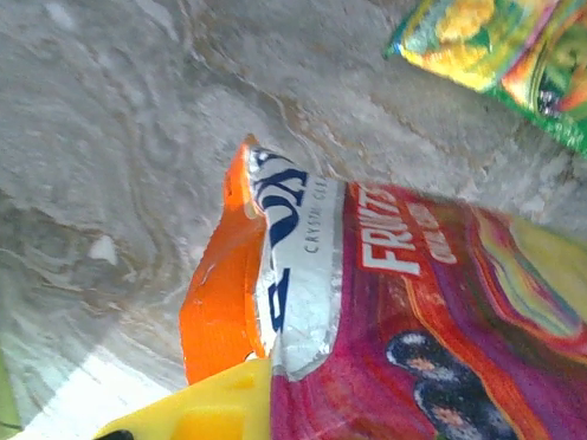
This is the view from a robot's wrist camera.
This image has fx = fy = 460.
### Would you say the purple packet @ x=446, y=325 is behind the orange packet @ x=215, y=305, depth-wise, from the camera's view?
nope

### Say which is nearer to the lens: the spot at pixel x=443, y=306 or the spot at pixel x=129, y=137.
spot at pixel x=443, y=306

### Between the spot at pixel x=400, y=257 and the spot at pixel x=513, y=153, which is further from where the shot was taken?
spot at pixel x=513, y=153

